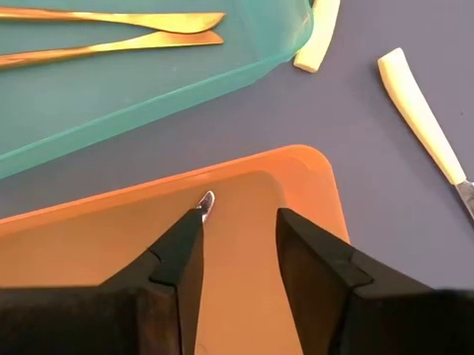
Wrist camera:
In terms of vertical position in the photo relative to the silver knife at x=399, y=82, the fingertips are further down.
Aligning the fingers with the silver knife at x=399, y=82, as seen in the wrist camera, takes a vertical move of 4 cm up.
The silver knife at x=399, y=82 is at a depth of 23 cm.
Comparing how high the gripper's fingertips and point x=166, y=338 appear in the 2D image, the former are higher.
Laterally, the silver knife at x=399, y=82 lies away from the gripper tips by 13 cm right.
